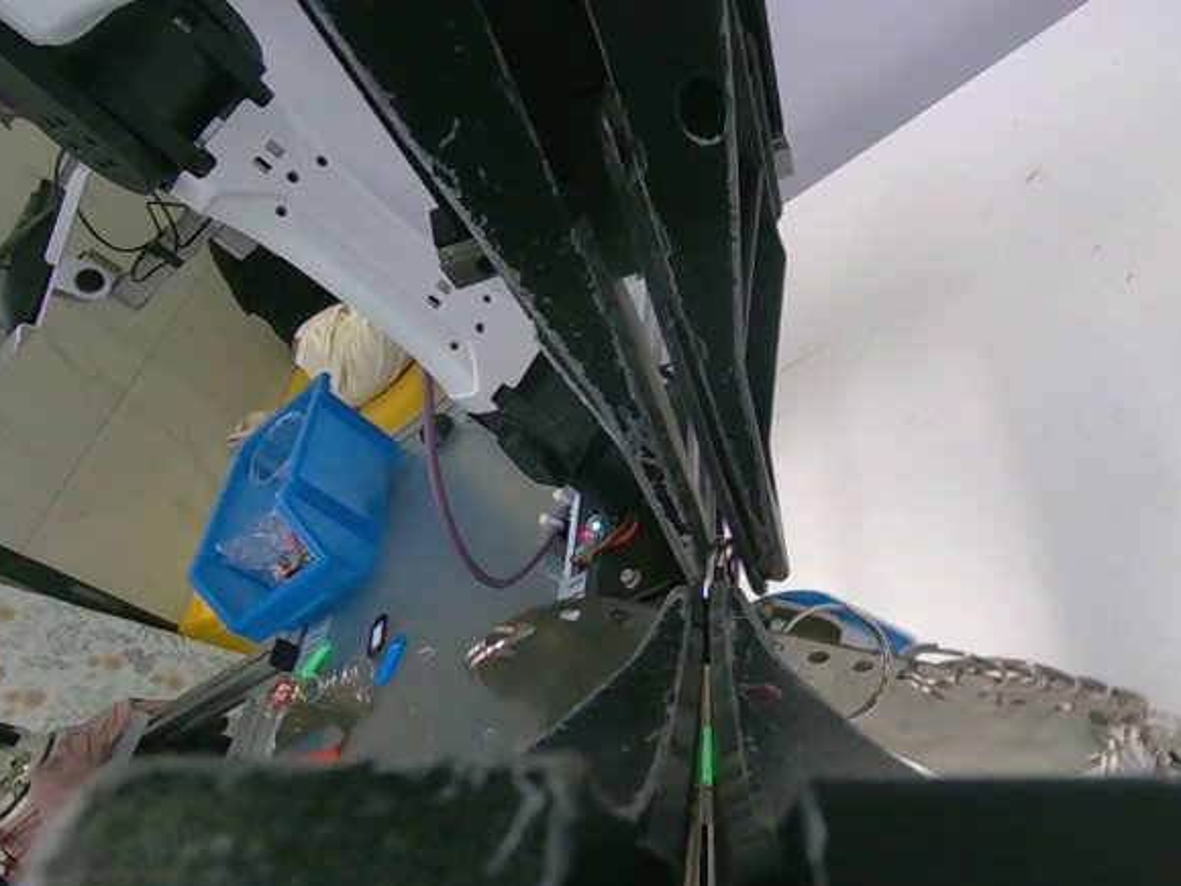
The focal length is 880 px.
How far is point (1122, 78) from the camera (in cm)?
56.2
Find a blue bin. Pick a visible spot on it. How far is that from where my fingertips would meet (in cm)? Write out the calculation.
Where the fingertips would meet: pixel (709, 603), depth ≈ 14.9 cm
Blue bin: pixel (288, 511), depth ≈ 81.2 cm
Ahead = object depth - fingertip depth = 81.2 - 14.9 = 66.3 cm
Right of the fingertips ≈ -39.6 cm
Down from the fingertips ≈ -0.5 cm
Straight-line distance = √(ahead² + right² + down²) = √(66.3² + (-39.6)² + (-0.5)²) = 77.2 cm
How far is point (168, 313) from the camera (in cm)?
274.3
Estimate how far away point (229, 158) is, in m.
0.432
